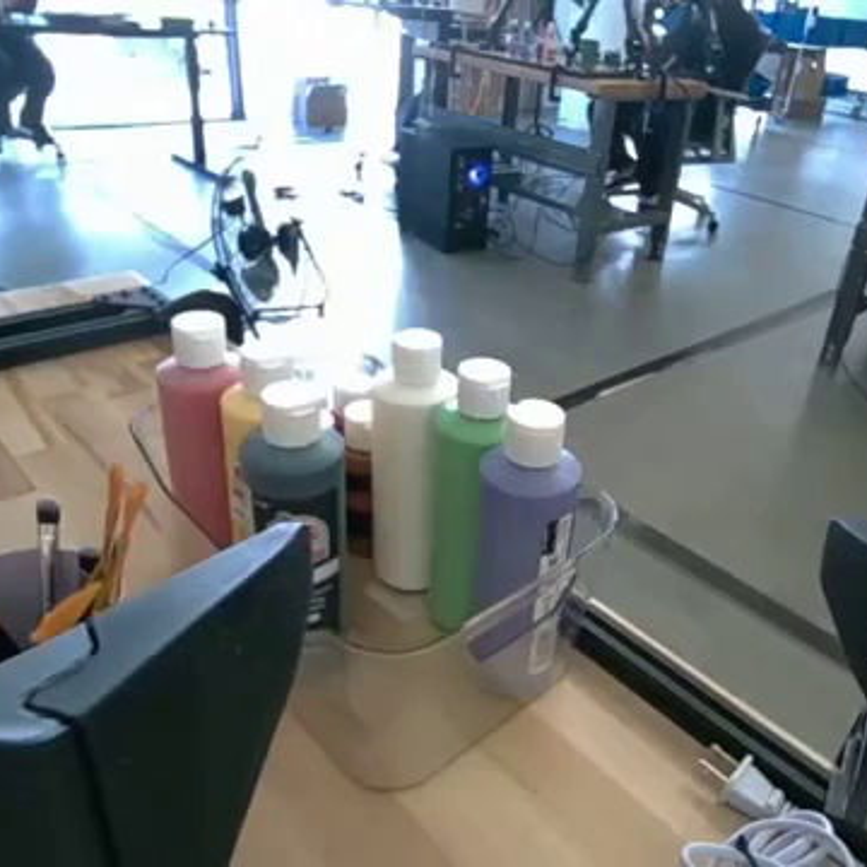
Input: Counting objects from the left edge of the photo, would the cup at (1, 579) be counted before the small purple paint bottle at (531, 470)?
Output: Yes.
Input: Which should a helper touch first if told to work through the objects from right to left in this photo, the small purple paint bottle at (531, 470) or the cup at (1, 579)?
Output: The small purple paint bottle.
